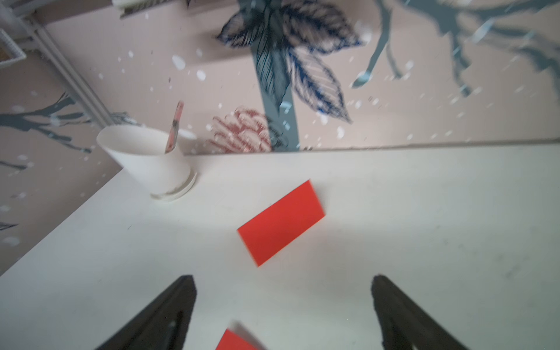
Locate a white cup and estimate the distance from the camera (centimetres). <152, 164>, 42 centimetres
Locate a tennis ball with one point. I don't see the tennis ball anywhere in the frame.
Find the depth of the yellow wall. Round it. No yellow wall in view, so I can't say.
